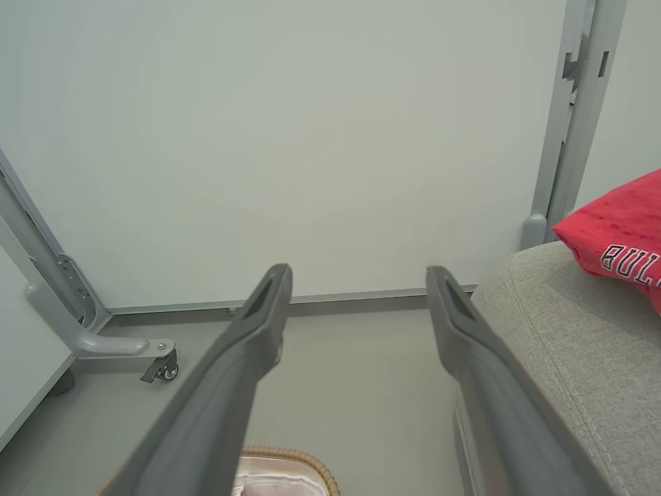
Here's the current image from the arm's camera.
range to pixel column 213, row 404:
6.6 cm.
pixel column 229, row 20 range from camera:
48.0 cm.
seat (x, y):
column 602, row 373
